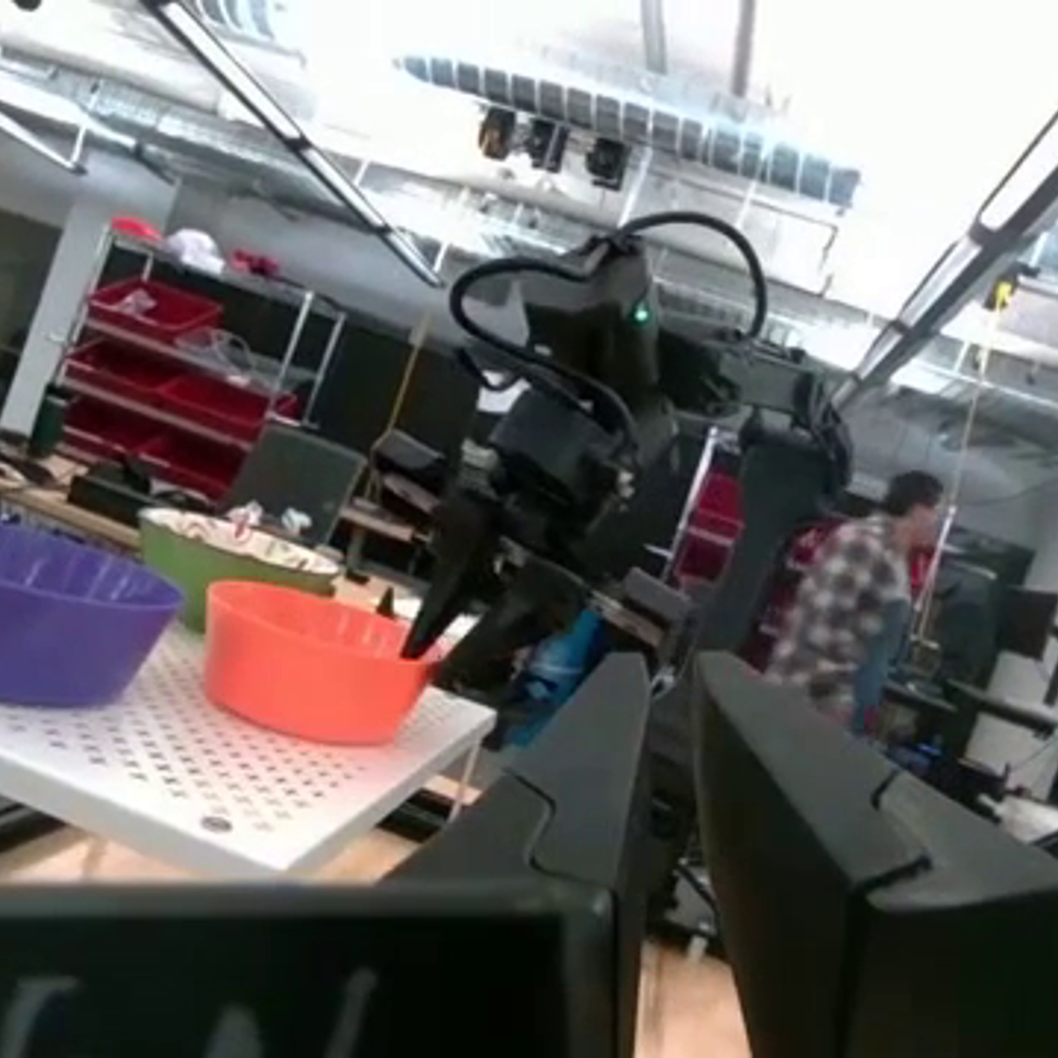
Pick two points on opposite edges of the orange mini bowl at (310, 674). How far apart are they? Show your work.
Real size ≈ 10.1 cm
Opposite edges: (207, 637), (419, 698)
Size in the image = √((419 − 207)² + (698 − 637)²) = 221 px
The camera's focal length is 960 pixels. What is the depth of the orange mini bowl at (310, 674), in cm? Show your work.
Distance = focal length × real size / size in the image = 960 × 10.1 / 221 = 43.9 cm
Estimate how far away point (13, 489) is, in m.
2.19
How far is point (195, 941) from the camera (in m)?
0.03
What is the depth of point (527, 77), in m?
3.64
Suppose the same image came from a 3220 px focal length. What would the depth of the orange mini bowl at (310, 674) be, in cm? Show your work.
Distance = focal length × real size / size in the image = 3220 × 10.1 / 221 = 147.2 cm
